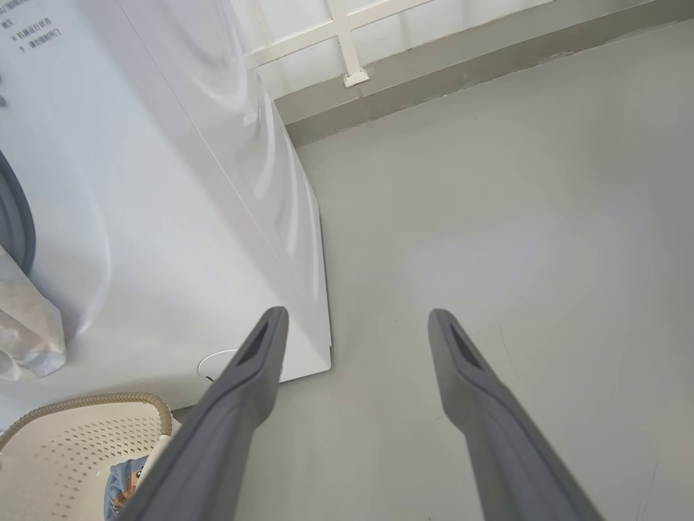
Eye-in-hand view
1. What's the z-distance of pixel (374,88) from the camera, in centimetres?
92.2cm
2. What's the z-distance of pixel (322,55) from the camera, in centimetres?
96.6cm
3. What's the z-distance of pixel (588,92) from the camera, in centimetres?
73.4cm
